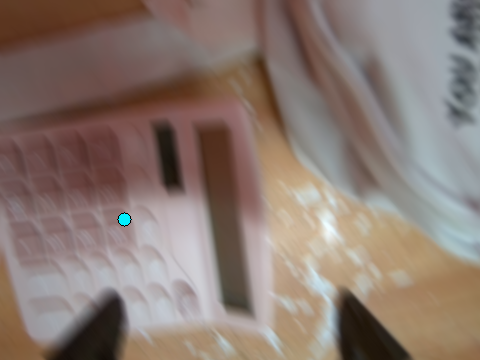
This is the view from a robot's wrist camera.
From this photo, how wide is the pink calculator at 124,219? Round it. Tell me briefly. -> Looks like 6 in.
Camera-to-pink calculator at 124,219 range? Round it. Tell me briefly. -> Approximately 6 in.
